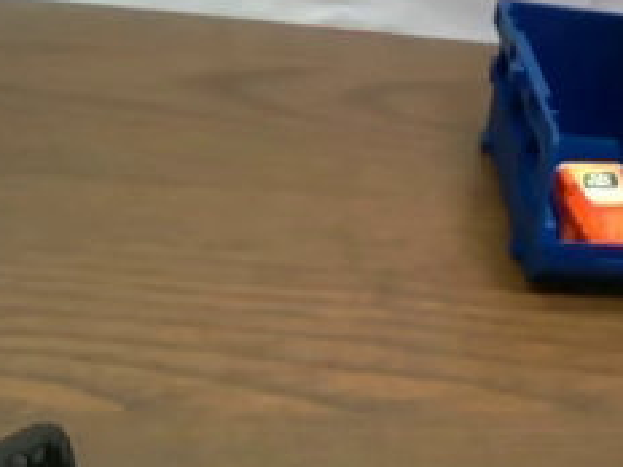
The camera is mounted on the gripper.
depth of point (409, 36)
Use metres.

Roughly 0.613 m.

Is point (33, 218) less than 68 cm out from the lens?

Yes.

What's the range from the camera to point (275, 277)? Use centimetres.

Roughly 39.1 cm.

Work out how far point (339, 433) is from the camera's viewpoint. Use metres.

Roughly 0.324 m.

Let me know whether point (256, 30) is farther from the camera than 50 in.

No.

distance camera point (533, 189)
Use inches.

Roughly 15.0 in.

